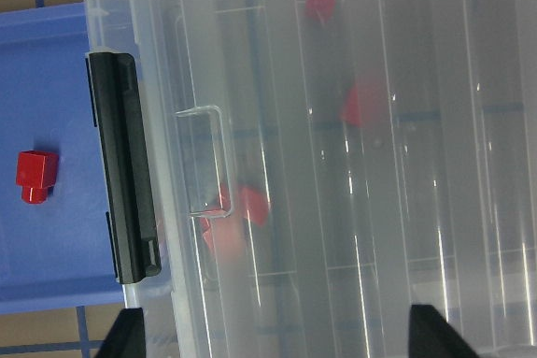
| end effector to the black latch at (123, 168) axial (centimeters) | 16.9 |
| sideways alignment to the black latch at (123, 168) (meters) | left by 0.102 |
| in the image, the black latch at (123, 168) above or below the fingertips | above |
